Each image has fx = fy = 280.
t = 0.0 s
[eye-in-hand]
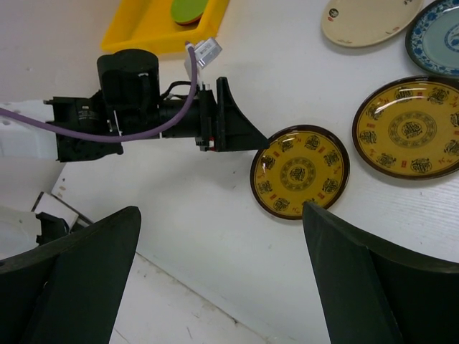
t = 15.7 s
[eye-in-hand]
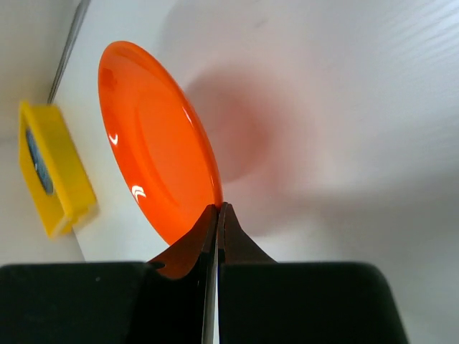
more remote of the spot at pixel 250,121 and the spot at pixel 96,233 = the spot at pixel 96,233
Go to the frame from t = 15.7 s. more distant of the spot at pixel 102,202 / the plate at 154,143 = the spot at pixel 102,202
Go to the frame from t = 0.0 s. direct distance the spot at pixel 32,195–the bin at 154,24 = 0.578m
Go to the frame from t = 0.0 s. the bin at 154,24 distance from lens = 0.795m
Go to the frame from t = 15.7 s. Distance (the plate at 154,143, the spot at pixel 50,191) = 0.520m
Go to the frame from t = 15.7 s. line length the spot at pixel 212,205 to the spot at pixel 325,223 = 0.099m
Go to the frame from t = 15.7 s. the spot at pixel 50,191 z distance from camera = 0.607m
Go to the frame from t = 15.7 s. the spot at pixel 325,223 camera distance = 0.198m
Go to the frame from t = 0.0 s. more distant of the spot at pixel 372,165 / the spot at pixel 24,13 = the spot at pixel 24,13
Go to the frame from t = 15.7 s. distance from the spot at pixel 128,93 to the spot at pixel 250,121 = 0.092m
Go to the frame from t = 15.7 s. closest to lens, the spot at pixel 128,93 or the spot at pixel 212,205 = the spot at pixel 212,205
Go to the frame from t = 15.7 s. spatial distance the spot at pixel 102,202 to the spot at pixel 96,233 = 0.150m
